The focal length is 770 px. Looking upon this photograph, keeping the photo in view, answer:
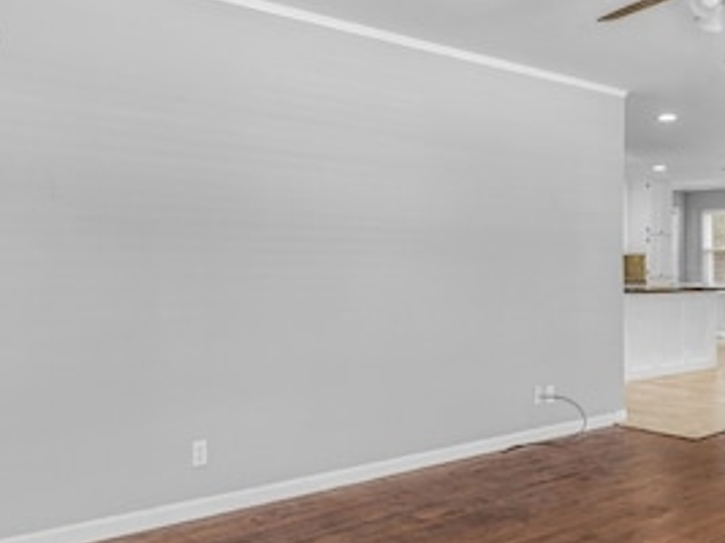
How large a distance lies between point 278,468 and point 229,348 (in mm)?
695

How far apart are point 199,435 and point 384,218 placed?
5.10 feet

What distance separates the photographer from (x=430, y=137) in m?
4.67

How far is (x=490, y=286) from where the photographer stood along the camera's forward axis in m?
4.97

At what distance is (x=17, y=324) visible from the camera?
343cm

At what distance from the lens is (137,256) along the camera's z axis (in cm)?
369

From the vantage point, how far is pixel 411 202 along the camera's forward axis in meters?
4.59

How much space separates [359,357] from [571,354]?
1837mm

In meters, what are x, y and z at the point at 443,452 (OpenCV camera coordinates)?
(0.52, 1.11, 4.74)

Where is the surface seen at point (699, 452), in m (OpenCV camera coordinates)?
(2.20, 1.18, 4.77)

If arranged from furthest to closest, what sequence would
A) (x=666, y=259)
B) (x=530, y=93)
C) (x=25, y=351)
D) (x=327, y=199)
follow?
(x=666, y=259)
(x=530, y=93)
(x=327, y=199)
(x=25, y=351)

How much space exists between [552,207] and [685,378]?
3.54 m

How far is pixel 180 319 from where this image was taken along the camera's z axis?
150 inches

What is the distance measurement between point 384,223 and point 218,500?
5.64 feet

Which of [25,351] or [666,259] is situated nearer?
[25,351]

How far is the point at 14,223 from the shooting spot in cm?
342

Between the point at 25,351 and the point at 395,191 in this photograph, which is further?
the point at 395,191

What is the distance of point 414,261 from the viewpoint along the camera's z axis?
15.1 feet

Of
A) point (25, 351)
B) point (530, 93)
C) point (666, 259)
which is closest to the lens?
point (25, 351)

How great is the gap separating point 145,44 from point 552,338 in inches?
126

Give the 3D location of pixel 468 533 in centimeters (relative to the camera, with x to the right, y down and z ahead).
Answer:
(50, 120, 351)

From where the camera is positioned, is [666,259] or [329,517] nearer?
[329,517]

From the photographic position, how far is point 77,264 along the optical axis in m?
3.55
